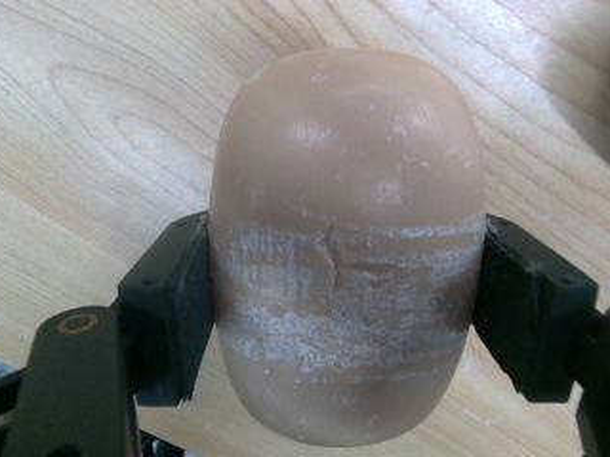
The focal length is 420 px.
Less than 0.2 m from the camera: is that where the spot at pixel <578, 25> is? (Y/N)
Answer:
Y.
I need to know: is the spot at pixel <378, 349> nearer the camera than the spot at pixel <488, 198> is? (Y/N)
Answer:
Y.
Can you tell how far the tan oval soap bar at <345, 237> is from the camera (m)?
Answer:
0.073
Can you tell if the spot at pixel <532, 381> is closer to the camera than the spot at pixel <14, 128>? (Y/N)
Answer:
Y.
